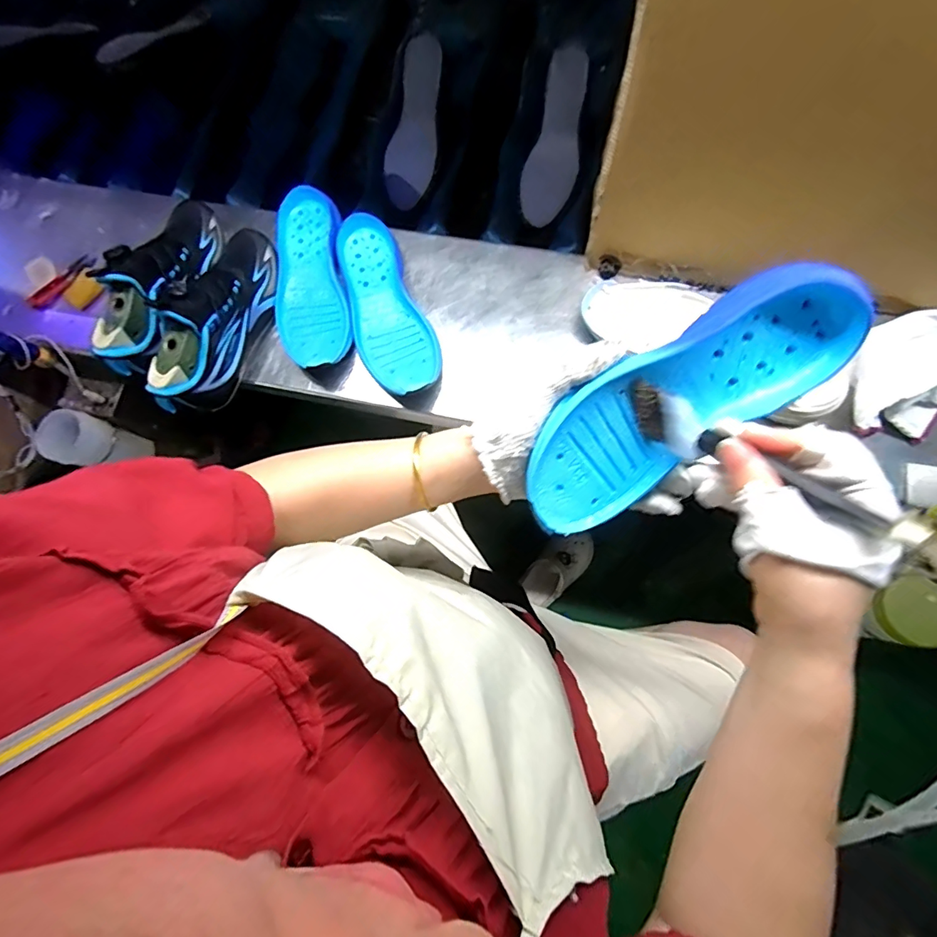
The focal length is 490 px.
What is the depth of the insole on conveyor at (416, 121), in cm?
67.7
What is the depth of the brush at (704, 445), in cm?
27.6
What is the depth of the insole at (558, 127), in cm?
65.9
